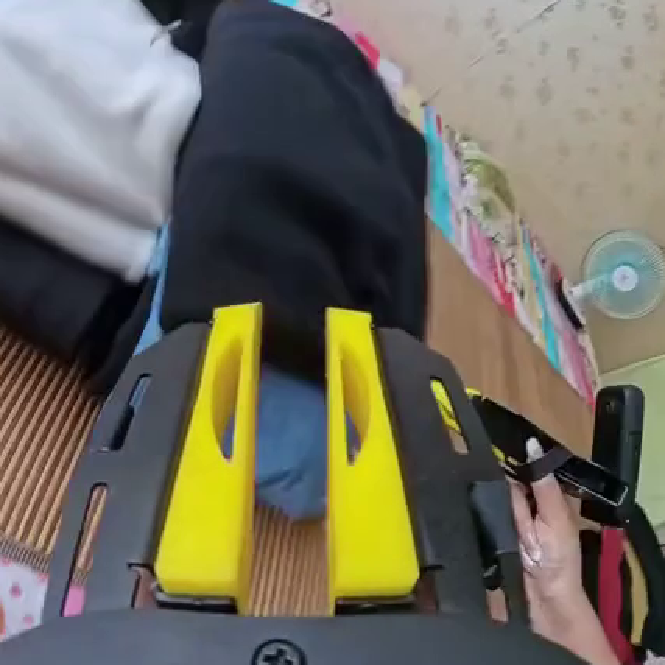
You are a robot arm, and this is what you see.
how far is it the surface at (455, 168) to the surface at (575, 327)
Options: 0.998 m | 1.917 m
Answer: 0.998 m
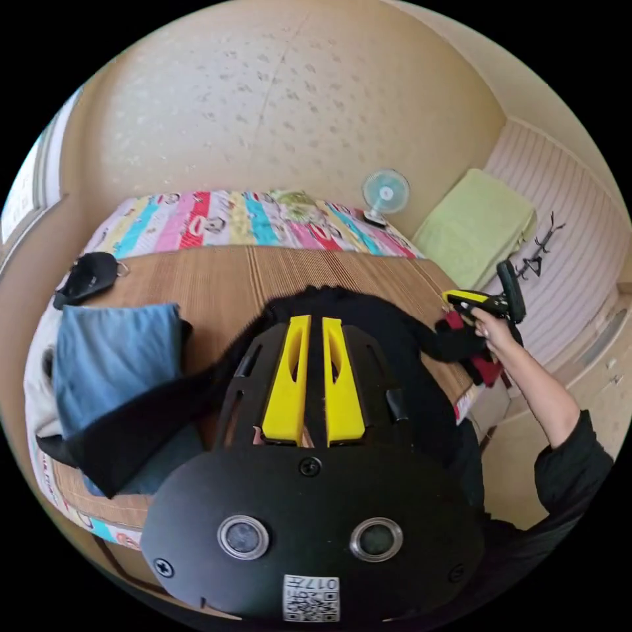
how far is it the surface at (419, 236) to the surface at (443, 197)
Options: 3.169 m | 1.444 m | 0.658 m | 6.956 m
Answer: 0.658 m
